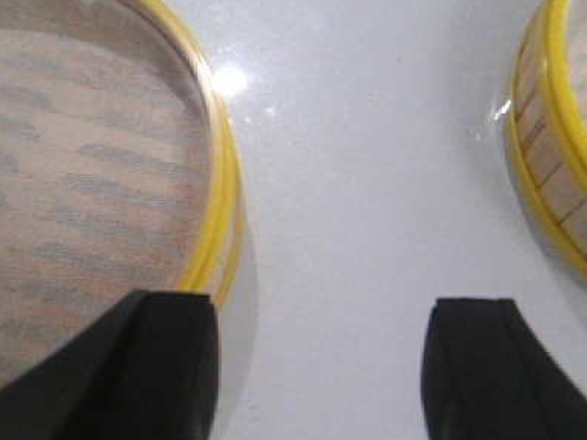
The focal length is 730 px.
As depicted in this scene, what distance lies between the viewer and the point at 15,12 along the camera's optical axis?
13.40 inches

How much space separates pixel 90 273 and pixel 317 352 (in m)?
0.10

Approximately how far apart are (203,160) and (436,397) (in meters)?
0.23

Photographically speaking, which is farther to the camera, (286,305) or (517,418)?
(286,305)

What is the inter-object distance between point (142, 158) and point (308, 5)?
12.4 centimetres

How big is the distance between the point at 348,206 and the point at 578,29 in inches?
5.31

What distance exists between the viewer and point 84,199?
0.33 meters

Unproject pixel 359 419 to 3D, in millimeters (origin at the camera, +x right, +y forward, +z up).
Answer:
(28, 314, -84)

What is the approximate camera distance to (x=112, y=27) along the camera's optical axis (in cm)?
33.4

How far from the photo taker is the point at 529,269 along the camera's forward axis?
0.33 meters

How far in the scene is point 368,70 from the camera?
1.198ft

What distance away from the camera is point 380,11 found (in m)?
0.38

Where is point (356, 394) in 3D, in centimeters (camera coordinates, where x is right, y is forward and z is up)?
(2.7, 31.7, -7.4)

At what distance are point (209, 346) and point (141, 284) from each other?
8.27 inches

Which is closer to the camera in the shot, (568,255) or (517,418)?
(517,418)

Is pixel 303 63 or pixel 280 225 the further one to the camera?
pixel 303 63

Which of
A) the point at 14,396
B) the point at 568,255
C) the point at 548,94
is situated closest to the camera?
the point at 14,396

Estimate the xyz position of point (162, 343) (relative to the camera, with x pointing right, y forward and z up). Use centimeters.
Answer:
(-1.8, 10.3, -1.7)

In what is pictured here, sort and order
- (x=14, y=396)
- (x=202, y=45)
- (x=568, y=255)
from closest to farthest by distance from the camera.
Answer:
1. (x=14, y=396)
2. (x=568, y=255)
3. (x=202, y=45)

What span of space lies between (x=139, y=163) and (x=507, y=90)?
182mm

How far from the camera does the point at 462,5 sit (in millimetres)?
376

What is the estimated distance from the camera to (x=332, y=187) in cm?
34.7

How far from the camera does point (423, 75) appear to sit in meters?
0.36
